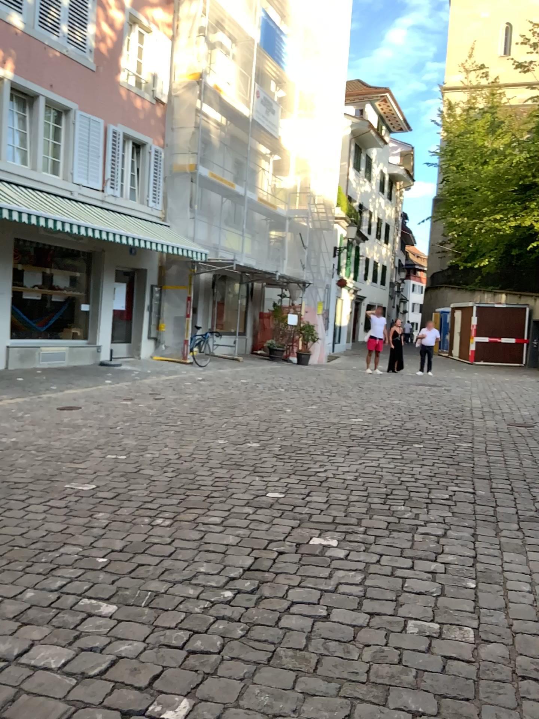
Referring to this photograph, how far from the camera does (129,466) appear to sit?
4711 mm

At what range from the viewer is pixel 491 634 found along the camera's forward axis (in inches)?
91.1

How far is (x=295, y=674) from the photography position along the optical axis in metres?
2.07

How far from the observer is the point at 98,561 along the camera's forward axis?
2947 mm

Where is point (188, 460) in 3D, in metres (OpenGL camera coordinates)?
(-0.65, -0.89, -4.89)

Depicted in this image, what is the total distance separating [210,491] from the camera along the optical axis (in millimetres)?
4082

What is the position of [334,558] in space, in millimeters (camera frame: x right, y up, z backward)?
(328, -1036, -3008)

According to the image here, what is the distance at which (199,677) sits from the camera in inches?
80.9

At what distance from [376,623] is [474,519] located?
1.45 meters

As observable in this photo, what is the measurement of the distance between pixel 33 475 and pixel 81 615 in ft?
7.40

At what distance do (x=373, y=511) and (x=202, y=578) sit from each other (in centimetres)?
135

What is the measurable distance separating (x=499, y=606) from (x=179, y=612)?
1.34m

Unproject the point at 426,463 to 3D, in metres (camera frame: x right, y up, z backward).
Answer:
(1.27, -0.90, -4.82)

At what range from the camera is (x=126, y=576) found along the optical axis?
2.80 metres

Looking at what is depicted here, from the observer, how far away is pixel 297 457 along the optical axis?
4.99 meters

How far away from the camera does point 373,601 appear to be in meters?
2.57

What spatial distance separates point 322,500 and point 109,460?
1.91 meters
